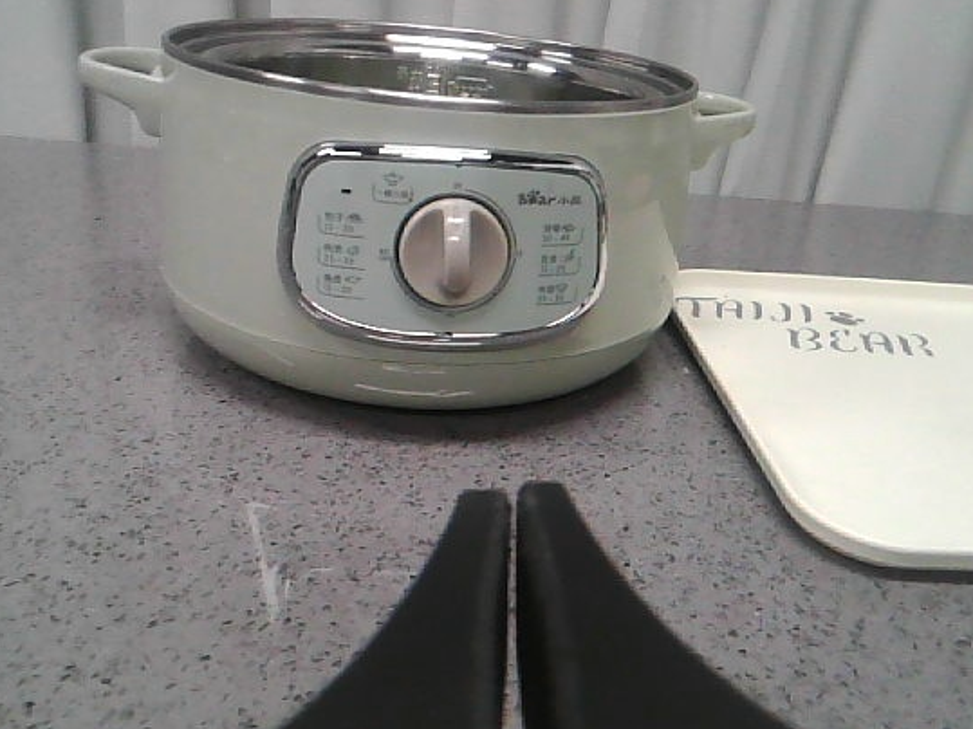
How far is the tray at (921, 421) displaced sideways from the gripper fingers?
19.1 cm right
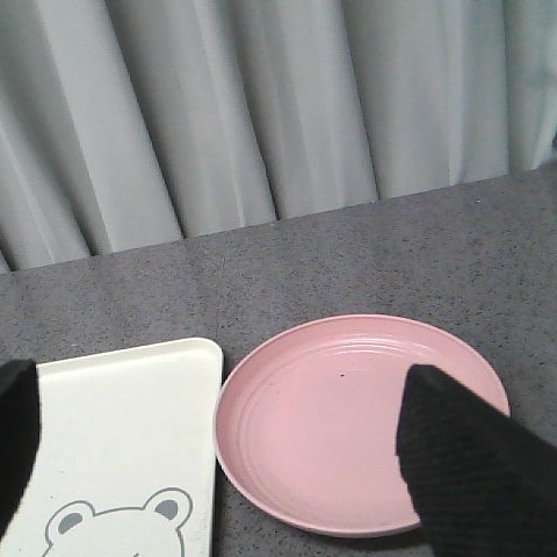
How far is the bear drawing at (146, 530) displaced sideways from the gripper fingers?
5.0 cm left
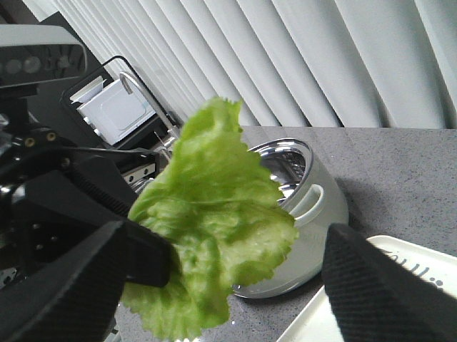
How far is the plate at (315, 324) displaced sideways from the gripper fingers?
10.9 cm right
